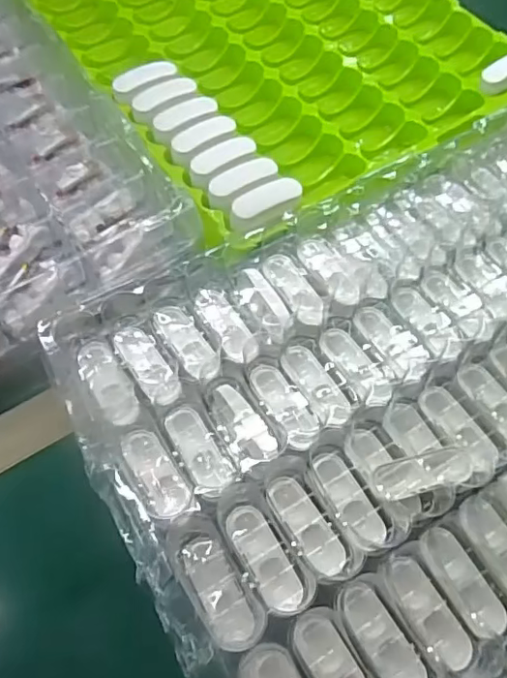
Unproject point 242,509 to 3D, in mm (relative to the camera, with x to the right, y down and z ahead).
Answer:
(-7, 106, 331)

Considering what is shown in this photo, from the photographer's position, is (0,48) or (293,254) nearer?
(293,254)

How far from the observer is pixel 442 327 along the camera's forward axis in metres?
0.399

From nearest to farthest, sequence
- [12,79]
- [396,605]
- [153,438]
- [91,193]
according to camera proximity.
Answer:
[396,605]
[153,438]
[91,193]
[12,79]

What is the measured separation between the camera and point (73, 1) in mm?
599

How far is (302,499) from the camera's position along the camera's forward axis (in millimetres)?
336

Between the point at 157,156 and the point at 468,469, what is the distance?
365 mm

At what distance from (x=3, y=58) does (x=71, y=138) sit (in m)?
0.120

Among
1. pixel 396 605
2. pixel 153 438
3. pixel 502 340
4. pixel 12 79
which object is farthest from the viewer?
pixel 12 79

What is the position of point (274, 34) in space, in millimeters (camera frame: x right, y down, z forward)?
(22, -321, 611)

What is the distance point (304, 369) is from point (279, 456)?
7.0 cm

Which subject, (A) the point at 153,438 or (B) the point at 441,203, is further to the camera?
(B) the point at 441,203

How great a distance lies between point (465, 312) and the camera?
0.403 meters

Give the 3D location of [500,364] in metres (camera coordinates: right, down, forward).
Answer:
(0.173, 0.019, 0.383)

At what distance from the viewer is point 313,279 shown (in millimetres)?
415

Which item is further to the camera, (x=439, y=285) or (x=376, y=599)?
(x=439, y=285)

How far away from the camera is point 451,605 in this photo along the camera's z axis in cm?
30.6

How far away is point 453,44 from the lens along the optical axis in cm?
62.3

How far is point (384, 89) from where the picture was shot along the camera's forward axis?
0.555 m

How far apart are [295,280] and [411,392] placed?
11.9 cm

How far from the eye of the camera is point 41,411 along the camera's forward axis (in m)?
0.405

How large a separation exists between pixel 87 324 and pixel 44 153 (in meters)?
0.177

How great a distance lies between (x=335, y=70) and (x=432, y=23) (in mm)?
147
